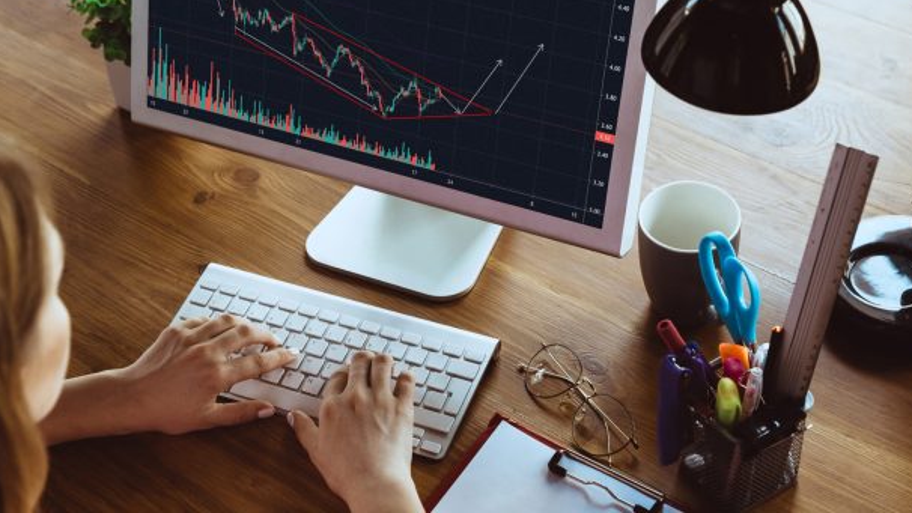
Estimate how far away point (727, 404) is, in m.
0.93
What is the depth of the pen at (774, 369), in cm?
96.0
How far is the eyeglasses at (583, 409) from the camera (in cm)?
108.4
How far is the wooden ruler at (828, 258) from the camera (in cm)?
90.8
